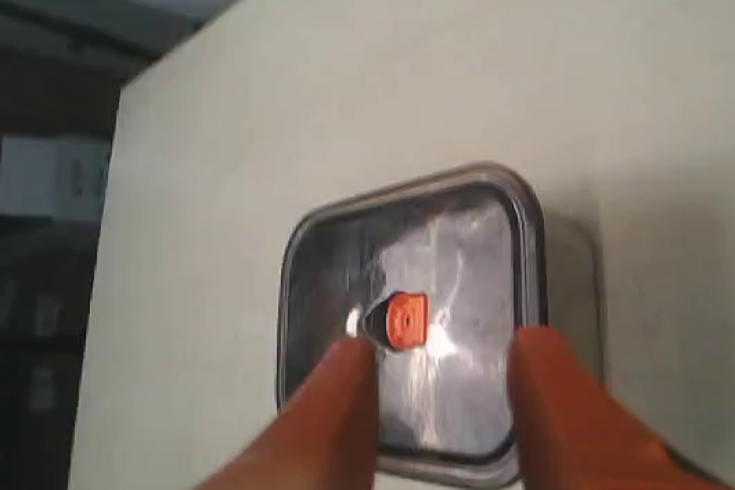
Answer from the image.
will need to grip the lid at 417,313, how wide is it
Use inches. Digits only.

1.2

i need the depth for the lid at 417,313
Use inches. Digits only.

14.3

